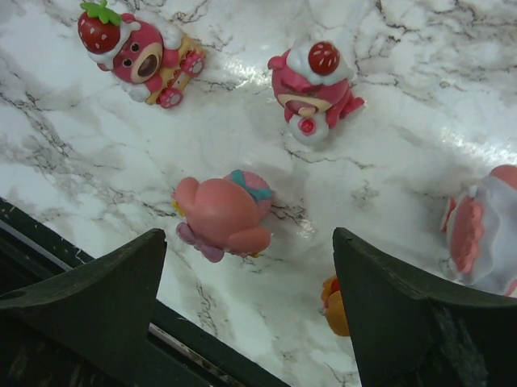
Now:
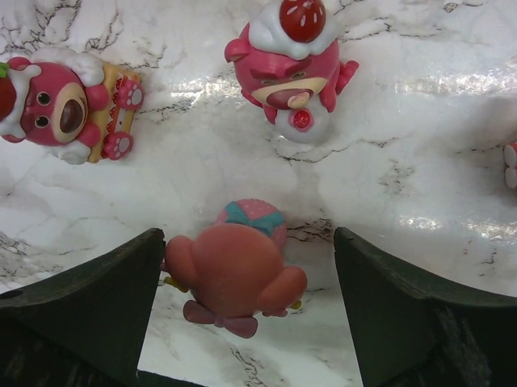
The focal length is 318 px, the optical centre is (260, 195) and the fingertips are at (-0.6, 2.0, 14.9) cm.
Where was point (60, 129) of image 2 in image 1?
[137, 72]
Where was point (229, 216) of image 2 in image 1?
[232, 178]
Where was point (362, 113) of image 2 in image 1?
[355, 138]
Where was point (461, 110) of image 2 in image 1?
[427, 162]
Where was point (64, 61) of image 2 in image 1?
[156, 25]
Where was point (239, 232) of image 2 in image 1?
[234, 189]
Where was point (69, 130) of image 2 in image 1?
[142, 75]
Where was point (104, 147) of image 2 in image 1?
[160, 96]
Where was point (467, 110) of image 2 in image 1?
[431, 163]
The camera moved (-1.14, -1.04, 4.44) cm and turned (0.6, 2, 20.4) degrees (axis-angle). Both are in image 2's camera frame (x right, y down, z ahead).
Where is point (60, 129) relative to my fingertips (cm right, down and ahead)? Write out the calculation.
Match in image 1: (137, 72)
Lens distortion: small
Without the rotation = (137, 72) rotated by (-0.6, -2, -20.4) degrees = (89, 127)
Parallax in x = 89 - 60 = 29 px
Pixels from centre = 89 - 260 = -171 px
Depth = (focal length * move right - pixels from centre * move ahead) / parallax = (318 * (-1.14) - (-171) * 4.44) / 29 = (-362.52 - (-759.24)) / 29 = 396.72 / 29 = 13.7 cm
Right of the camera ≈ -8.8 cm
Down from the camera ≈ -2.9 cm
From the fingertips = (right, down, depth) - fingertips = (-8.8, -2.9, 13.7) - (-0.6, 2.0, 14.9) = (-8.2, -4.9, -1.2) cm
If I closed now, would that point be between the fingertips? no
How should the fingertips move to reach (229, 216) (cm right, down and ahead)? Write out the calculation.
Match in image 1: (232, 178)
Lens distortion: small
Without the rotation = (232, 178) rotated by (-0.6, -2, -20.4) degrees = (217, 194)
Parallax in y = 194 - 216 = -22 px
Pixels from centre = 194 - 195 = -1 px
Depth = (focal length * move down - pixels from centre * move ahead) / parallax = (318 * (-1.04) - (-1) * 4.44) / (-22) = (-330.72 - (-4.44)) / (-22) = -326.28 / (-22) = 14.8 cm
Right of the camera = (x - centre x) * depth / focal length = (229 - 260) * 14.8 / 318 = -1.4 cm
Down from the camera = (y - centre y) * depth / focal length = (216 - 195) * 14.8 / 318 = 1.0 cm
From the fingertips = (right, down, depth) - fingertips = (-1.4, 1.0, 14.8) - (-0.6, 2.0, 14.9) = (-0.8, -1.0, -0.1) cm
If I closed now, would that point be between the fingertips? maybe
